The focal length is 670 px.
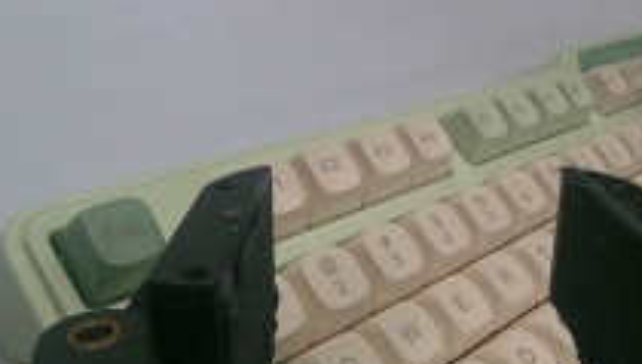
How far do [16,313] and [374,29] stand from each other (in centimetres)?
22.0

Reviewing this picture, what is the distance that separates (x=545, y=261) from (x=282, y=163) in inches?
3.06

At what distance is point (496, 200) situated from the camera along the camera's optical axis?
0.606 feet

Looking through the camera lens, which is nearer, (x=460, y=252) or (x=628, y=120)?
(x=460, y=252)

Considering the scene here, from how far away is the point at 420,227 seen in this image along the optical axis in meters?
0.17

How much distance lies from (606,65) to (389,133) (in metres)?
0.13

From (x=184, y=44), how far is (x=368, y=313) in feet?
0.48

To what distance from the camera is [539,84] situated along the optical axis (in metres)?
0.23

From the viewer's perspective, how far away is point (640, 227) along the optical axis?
0.08 m

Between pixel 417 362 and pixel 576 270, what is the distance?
0.05 meters

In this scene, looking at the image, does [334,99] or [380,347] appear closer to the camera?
[380,347]

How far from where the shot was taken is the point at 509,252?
178mm

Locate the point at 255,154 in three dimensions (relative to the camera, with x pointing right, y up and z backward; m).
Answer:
(-0.017, 0.007, -0.173)

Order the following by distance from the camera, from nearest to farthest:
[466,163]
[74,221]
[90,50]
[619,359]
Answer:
[619,359] < [74,221] < [466,163] < [90,50]

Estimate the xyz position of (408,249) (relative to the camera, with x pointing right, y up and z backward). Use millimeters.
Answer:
(21, -16, -160)

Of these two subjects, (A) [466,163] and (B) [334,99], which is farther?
(B) [334,99]

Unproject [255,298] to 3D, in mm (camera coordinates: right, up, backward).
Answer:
(-9, -16, -89)

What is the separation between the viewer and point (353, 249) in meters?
0.15

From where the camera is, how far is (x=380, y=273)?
0.15 meters

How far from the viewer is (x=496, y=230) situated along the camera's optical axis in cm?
17.8

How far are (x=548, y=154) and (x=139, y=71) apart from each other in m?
0.14

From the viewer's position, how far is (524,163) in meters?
0.21

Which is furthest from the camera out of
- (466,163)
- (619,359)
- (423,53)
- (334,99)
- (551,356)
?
(423,53)
